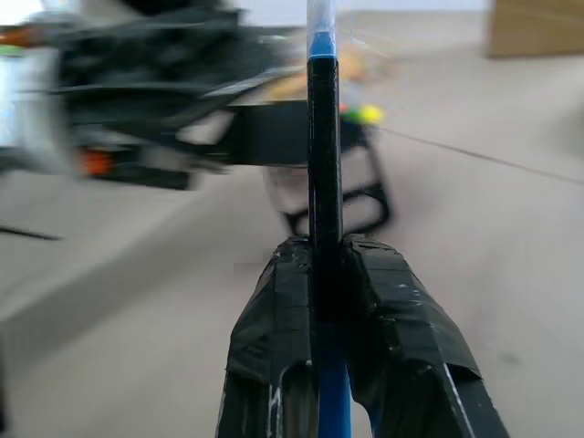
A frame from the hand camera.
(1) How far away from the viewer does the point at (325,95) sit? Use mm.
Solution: Looks like 90 millimetres.
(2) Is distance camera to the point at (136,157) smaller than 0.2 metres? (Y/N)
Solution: Y
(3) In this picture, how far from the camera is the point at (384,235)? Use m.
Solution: The camera is 0.234 metres from the point at (384,235).
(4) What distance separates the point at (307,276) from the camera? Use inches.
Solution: Roughly 2.8 inches.
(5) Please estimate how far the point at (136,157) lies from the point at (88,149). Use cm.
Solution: I'd say 1.8 centimetres.
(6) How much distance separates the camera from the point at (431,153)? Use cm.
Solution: Its depth is about 29.7 centimetres.
